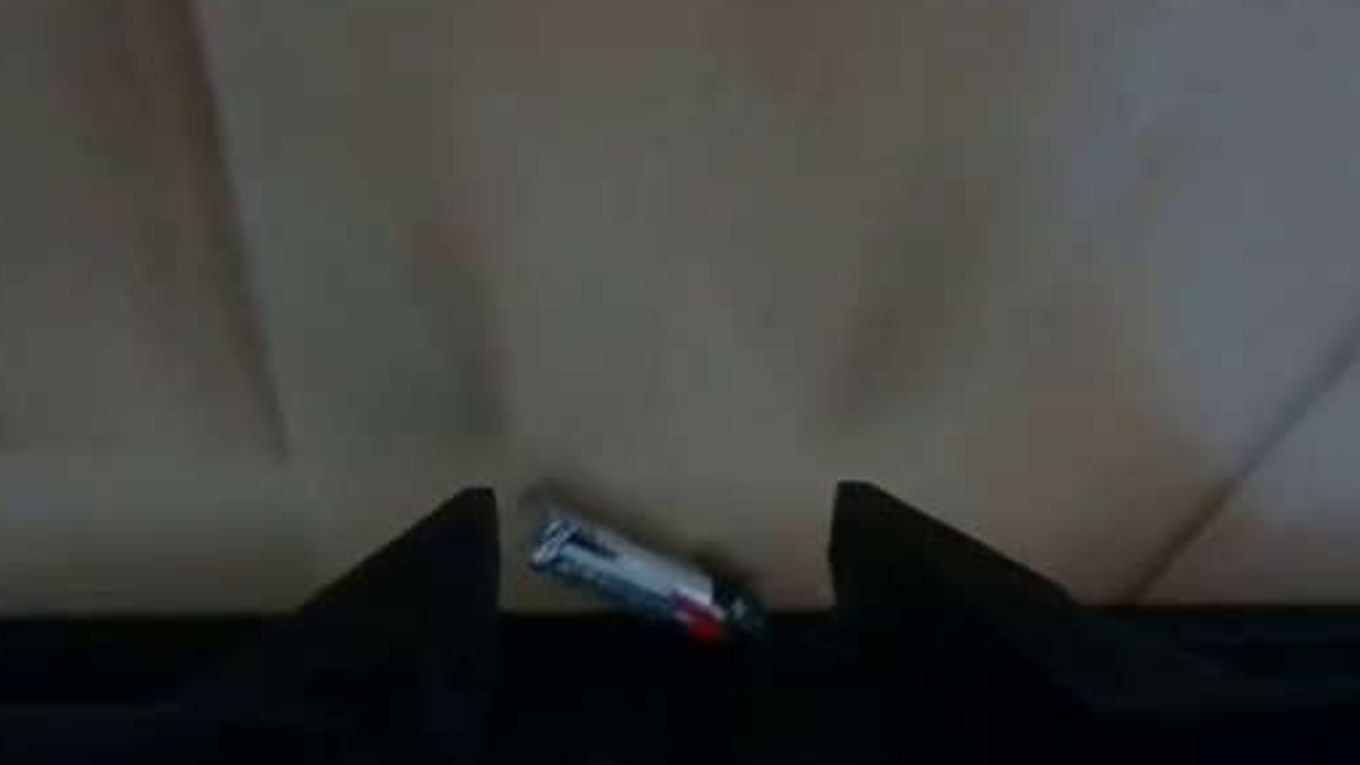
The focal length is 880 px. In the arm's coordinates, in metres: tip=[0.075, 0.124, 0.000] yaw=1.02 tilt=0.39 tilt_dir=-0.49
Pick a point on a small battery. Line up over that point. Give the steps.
Small battery: at (633, 577)
Where the gripper would land: (645, 451)
Offset right in the picture: about -0.001 m
Offset up in the picture: about -0.022 m
Picture right, in the arm's axes = (cos(yaw), sin(yaw)) = (cos(1.02), sin(1.02)) = (0.523, 0.852)
Picture up, in the arm's axes = (-sin(yaw), cos(yaw)) = (-0.852, 0.523)
Move = offset right * picture right + offset up * picture up = -0.001 * (0.523, 0.852) + (-0.022) * (-0.852, 0.523) = (0.018, -0.012) m
Target = tip + move = (0.075, 0.124) + (0.018, -0.012) = (0.093, 0.112) m
Distance to move = sqrt(0.018^2 + (-0.012)^2) = 0.022 m
Lined up to begin with (within 0.02 m)? 0.022 >= 0.02, so no
